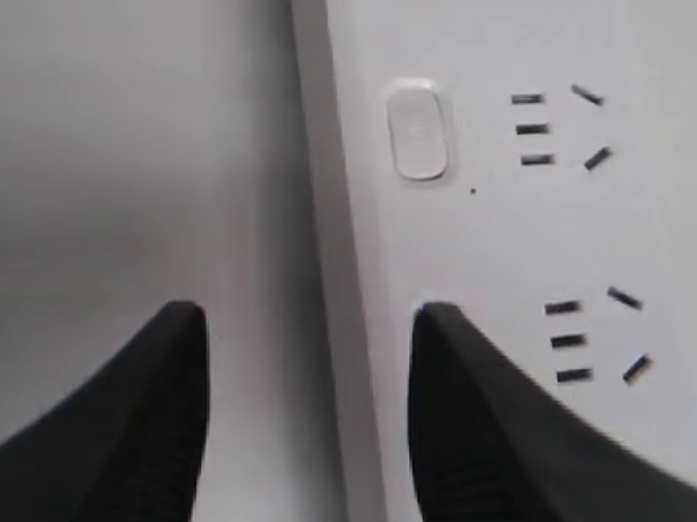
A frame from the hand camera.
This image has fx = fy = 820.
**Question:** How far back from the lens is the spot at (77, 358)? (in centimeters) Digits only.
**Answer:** 16.1

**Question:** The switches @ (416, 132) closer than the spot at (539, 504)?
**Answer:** nope

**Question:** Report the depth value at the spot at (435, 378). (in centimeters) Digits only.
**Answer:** 10.7

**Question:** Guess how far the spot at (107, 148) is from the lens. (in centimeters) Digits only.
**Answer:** 16.8

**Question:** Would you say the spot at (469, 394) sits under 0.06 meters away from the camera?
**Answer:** nope

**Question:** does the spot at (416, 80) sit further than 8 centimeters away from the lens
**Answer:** yep

